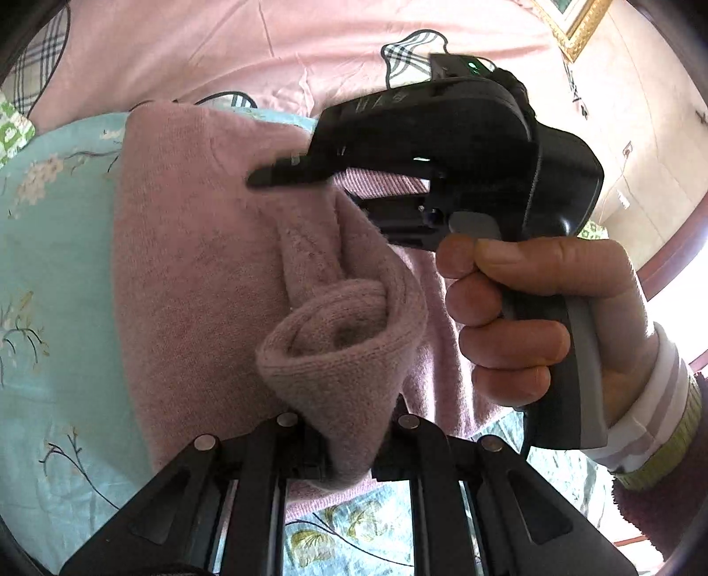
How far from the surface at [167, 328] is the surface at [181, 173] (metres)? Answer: ~0.092 metres
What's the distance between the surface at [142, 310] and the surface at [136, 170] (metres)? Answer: ~0.094 metres
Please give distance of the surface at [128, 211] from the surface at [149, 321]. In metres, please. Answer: ~0.067 metres
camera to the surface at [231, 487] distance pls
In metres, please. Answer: ~0.061 metres
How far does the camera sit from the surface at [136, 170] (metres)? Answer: ~0.119 metres
